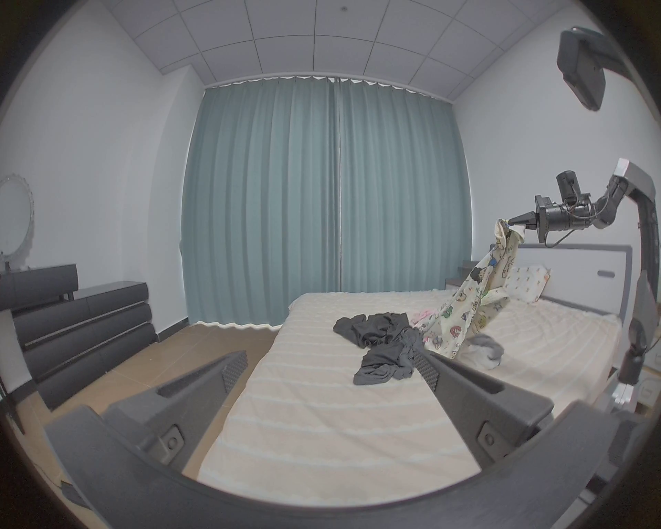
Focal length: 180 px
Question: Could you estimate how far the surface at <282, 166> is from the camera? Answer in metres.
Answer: around 1.594 m

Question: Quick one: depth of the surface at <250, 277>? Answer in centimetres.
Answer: around 168.1 cm

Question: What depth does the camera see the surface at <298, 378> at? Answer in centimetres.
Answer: around 46.2 cm

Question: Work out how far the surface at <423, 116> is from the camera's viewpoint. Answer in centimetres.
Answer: around 165.5 cm

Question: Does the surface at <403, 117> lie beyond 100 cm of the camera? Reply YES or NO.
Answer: YES

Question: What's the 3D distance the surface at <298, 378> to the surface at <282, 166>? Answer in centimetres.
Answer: around 176.1 cm

